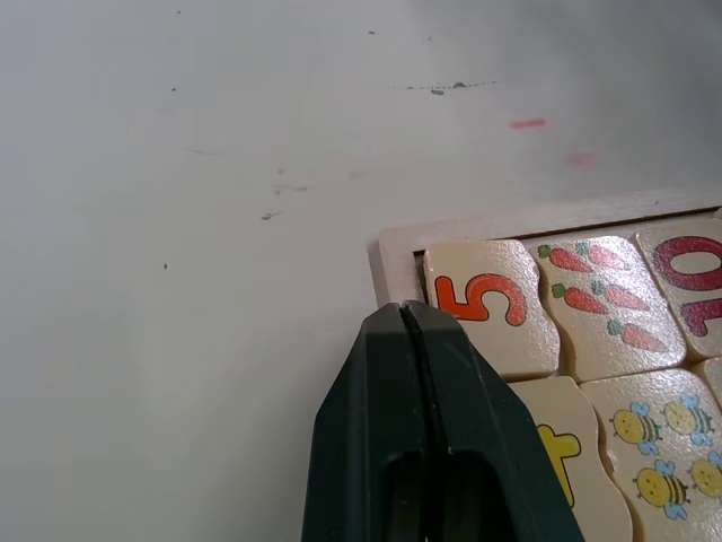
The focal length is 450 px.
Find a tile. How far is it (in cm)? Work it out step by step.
Pixel: (485, 281)
Edges: (469, 243), (513, 379)
Size in the image = √((513 - 469)² + (379 - 243)²) = 143 px
Real size ≈ 3.7 cm
Distance from the camera = focal length × real size / size in the image = 450 × 3.7 / 143 = 11.6 cm
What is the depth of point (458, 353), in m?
0.074
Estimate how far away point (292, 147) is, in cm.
13.8
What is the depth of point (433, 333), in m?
0.080
